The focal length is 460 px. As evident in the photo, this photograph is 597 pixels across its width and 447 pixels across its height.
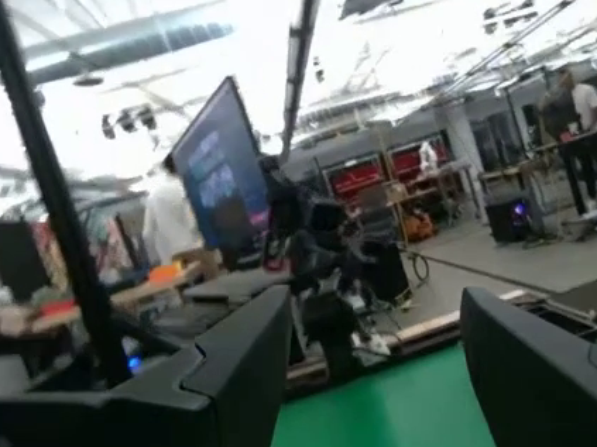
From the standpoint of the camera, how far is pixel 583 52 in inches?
189.65

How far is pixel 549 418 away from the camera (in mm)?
70

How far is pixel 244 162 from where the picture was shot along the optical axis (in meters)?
1.275

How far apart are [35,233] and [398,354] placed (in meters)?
3.036

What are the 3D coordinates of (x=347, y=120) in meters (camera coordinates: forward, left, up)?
(5.341, -0.587, 1.203)

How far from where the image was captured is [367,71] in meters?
5.244

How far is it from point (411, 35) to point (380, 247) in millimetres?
5057

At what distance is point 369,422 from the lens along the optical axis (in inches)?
24.79

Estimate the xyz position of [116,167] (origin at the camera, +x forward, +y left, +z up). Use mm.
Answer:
(5124, 1964, 612)

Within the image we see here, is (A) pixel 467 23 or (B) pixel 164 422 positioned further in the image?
(A) pixel 467 23

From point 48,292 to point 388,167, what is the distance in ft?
12.119

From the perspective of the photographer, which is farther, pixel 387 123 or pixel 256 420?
pixel 387 123

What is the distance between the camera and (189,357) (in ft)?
0.233

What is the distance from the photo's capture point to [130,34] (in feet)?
13.665

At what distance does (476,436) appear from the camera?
0.519 metres

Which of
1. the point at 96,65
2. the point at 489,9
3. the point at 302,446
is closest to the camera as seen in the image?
the point at 302,446

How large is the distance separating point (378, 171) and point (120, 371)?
15.813 ft

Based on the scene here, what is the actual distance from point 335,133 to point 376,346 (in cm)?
470.1

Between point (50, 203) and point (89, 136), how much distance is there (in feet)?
15.500

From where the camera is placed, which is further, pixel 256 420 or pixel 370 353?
pixel 370 353

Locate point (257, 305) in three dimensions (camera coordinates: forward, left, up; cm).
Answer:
(9.3, 0.8, -1.7)

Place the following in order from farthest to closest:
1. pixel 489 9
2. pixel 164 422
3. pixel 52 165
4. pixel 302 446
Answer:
pixel 489 9 → pixel 52 165 → pixel 302 446 → pixel 164 422

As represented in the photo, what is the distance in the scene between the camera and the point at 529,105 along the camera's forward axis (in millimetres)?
5060
